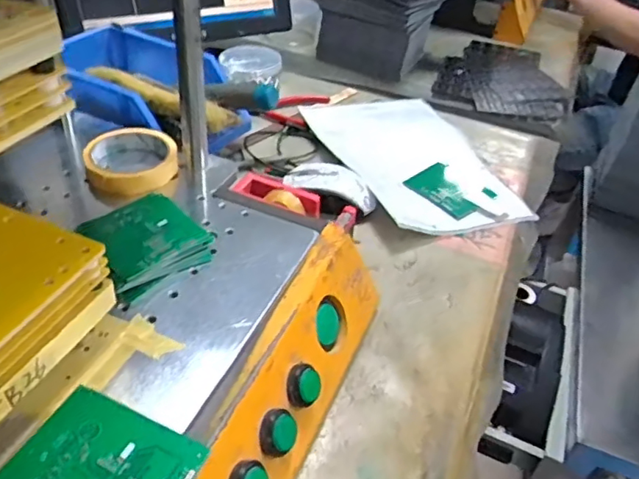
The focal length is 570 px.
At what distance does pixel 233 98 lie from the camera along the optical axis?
675 mm

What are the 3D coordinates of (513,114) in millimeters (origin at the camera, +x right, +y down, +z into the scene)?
(314, -202, 916)

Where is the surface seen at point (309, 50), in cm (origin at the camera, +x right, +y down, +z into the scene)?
(-1.9, -35.8, 105.3)

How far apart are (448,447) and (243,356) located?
18.4 cm

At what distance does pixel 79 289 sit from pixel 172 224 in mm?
142

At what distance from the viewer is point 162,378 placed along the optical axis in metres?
0.393

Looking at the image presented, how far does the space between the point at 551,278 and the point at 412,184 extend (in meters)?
0.478

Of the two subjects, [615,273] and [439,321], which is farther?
[615,273]

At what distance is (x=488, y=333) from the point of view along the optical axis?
0.560m

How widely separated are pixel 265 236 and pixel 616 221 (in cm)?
64.8

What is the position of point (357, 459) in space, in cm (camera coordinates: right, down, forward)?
(2.9, 17.1, 45.0)

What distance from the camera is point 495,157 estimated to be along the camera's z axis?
2.597 feet

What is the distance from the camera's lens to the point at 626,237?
0.909 m

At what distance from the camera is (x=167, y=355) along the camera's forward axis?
0.406 m

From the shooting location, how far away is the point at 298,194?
1.898 feet

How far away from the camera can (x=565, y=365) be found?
2.232 feet

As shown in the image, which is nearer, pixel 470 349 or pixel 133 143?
pixel 470 349

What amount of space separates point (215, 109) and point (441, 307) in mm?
335

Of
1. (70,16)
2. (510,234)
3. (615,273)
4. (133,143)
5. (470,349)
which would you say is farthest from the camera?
(615,273)

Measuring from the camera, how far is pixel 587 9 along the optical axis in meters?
1.253

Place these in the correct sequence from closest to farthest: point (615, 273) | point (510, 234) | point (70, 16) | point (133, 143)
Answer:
point (133, 143) < point (510, 234) < point (70, 16) < point (615, 273)

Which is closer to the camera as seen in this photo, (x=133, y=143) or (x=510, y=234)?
(x=133, y=143)

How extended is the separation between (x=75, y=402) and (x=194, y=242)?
18.6 centimetres
